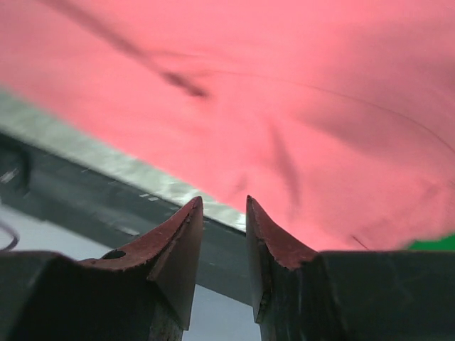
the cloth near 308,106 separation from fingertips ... 124 millimeters
